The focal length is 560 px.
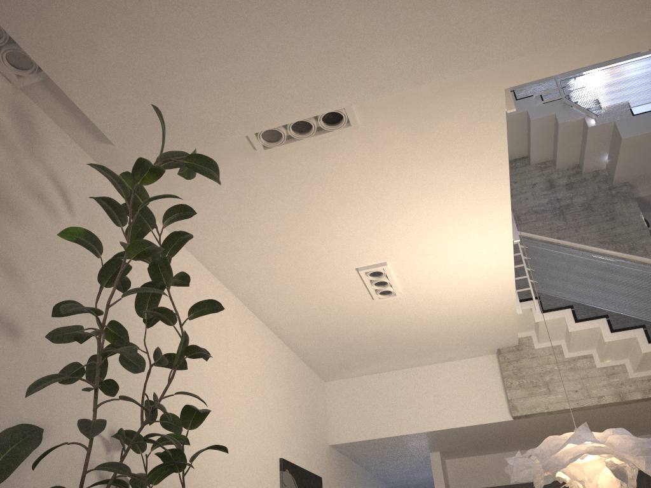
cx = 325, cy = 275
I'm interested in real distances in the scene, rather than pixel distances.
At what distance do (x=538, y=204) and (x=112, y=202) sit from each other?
6.50 meters

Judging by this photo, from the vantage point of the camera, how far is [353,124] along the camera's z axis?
335 cm

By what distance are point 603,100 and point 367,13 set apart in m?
5.31

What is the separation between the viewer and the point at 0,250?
266cm

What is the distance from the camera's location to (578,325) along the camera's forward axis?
5783 mm

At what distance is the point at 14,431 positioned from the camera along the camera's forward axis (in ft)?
5.77

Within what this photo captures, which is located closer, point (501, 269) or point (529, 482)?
point (501, 269)

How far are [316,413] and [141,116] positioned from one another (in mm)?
4629

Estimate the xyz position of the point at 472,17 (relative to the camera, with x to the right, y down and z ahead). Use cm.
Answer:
(69, -122, 266)

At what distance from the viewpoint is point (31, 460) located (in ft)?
8.46

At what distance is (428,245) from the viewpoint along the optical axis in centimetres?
464

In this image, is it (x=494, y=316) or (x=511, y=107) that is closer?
(x=511, y=107)

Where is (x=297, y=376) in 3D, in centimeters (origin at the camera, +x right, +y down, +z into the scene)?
(-32, 116, 643)

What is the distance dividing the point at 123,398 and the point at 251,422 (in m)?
2.92

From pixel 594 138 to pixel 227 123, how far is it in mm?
5441

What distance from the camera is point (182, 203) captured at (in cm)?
395

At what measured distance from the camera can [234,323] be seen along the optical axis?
16.6 ft

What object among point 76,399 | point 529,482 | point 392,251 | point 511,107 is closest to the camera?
point 76,399

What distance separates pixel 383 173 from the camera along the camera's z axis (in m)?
3.81

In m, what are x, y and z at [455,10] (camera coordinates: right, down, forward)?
(0.60, -1.23, 2.62)

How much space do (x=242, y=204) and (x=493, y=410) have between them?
4.24 metres

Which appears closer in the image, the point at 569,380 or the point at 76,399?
the point at 76,399

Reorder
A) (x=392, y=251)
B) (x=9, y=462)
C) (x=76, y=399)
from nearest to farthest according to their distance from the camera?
(x=9, y=462)
(x=76, y=399)
(x=392, y=251)
